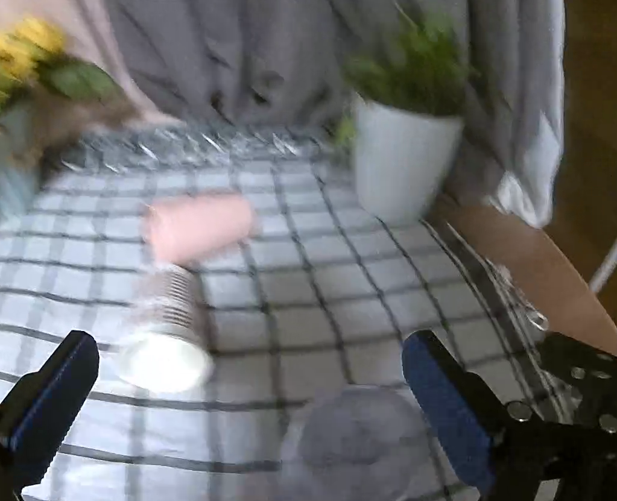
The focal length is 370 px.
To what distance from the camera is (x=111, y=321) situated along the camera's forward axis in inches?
12.39

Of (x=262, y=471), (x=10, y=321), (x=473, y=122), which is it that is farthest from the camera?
(x=473, y=122)

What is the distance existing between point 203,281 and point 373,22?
430 mm

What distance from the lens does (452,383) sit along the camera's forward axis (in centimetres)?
8.6

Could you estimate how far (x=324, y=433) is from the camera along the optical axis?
6.21 inches

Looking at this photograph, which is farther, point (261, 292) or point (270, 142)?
point (270, 142)

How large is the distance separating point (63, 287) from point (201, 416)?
0.212 meters

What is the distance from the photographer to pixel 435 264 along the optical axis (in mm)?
429

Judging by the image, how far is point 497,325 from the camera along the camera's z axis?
0.364m

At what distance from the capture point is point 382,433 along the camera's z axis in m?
0.160

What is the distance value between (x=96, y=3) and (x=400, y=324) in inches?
23.93

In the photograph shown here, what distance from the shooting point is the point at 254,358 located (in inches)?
12.23

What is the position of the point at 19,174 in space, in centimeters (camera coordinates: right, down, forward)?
(-38.6, -10.0, 38.1)

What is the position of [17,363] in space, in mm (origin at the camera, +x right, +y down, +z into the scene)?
(-263, 112, 253)

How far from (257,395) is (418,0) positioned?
0.505m

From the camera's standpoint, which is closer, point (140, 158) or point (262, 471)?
point (262, 471)

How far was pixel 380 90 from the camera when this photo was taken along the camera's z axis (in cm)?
38.4

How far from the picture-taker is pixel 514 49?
0.377 metres

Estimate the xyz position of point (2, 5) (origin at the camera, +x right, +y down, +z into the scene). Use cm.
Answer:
(-43.1, -36.1, 30.8)

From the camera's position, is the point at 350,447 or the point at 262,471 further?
the point at 262,471

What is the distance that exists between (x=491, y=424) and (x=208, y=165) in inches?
21.37

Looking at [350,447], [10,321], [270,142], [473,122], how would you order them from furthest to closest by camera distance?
[270,142]
[473,122]
[10,321]
[350,447]

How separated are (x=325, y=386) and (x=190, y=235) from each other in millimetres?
190
